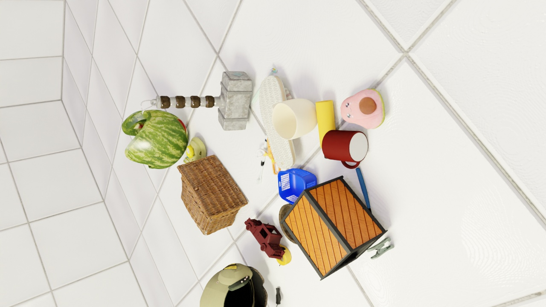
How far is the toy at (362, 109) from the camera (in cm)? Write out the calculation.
Opposite edges: (340, 109), (384, 109)
Physical size ≈ 9.9 cm
Size in pixels = 384 - 340 = 44 px
Focal length ≈ 390 px
Distance = focal length × physical size / size in pixels = 390 × 9.9 / 44 = 87.8 cm
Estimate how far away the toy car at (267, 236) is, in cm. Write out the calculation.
Opposite edges: (252, 219), (280, 259)
Physical size ≈ 15.8 cm
Size in pixels = √((280 - 252)² + (259 - 219)²) = 49 px
Distance = focal length × physical size / size in pixels = 390 × 15.8 / 49 = 125.8 cm
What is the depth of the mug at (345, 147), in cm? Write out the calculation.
Opposite edges: (321, 148), (368, 148)
Physical size ≈ 11.1 cm
Size in pixels = 368 - 321 = 47 px
Distance = focal length × physical size / size in pixels = 390 × 11.1 / 47 = 92.1 cm
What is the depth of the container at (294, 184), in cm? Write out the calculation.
Opposite edges: (277, 183), (317, 183)
Physical size ≈ 11.1 cm
Size in pixels = 317 - 277 = 40 px
Distance = focal length × physical size / size in pixels = 390 × 11.1 / 40 = 108.2 cm
